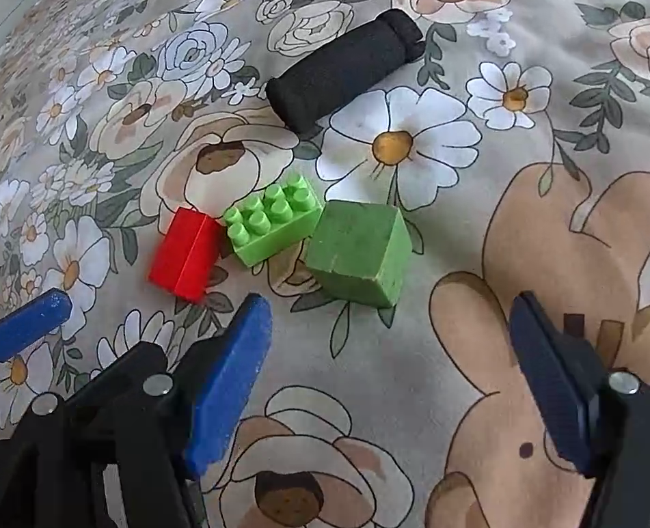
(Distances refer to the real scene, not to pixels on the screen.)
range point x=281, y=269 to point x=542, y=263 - 11.0 cm
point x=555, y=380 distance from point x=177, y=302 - 17.0 cm
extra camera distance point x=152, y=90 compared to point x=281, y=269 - 10.5 cm
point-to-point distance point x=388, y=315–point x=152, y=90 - 26.0 cm
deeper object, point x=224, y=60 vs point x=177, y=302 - point x=224, y=60
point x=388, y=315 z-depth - 15.9 cm
